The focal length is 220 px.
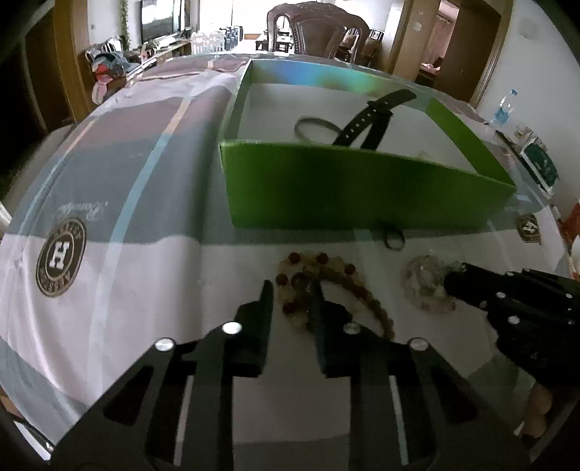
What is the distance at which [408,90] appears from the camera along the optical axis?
149mm

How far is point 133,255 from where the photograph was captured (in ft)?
0.449

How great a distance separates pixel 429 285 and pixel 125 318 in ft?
0.741

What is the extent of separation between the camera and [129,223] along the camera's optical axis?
0.151 metres

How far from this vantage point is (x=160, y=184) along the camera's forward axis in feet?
0.581

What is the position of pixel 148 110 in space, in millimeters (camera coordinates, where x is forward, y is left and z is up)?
(261, 225, 197)

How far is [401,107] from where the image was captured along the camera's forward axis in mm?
265

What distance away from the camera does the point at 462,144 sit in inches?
8.20

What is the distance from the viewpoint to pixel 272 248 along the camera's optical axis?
155 mm

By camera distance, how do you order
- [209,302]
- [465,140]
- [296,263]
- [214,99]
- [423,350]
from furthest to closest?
1. [214,99]
2. [465,140]
3. [296,263]
4. [209,302]
5. [423,350]

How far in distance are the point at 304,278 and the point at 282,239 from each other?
0.033m

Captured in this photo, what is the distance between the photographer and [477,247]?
7.11 inches

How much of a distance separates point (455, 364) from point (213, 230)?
0.214 m

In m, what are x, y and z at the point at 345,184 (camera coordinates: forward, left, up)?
(0.128, -0.033, 0.030)

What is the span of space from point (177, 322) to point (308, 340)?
80 millimetres

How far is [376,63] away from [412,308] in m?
2.659

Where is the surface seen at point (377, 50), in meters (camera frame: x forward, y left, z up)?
(1.673, -0.968, 2.025)

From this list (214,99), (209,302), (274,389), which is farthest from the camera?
(214,99)

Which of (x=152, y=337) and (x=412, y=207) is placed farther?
(x=412, y=207)

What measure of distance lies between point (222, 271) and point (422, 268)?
0.154 metres

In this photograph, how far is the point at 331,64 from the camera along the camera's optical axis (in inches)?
19.35

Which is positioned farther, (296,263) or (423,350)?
(296,263)

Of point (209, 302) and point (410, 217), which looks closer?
point (209, 302)
